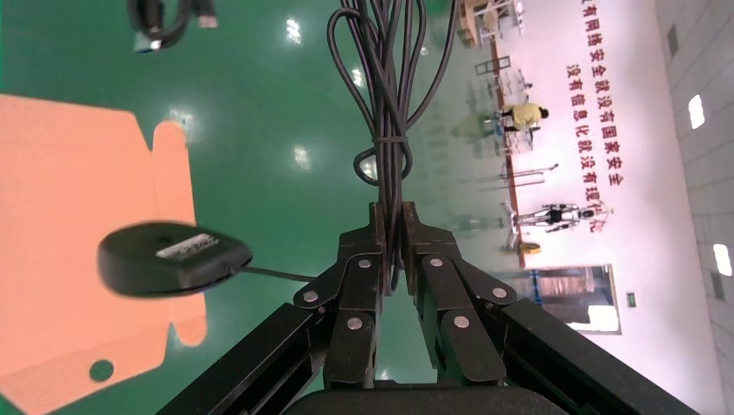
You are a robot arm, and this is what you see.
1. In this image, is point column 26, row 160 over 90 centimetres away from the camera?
no
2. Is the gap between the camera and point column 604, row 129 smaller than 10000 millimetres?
yes
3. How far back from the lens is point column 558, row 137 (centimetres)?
That's 489.8 centimetres.
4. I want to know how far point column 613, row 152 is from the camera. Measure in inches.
Looks like 185.6 inches.
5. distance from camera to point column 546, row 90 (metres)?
Point column 546, row 90 sits about 4.934 metres away.
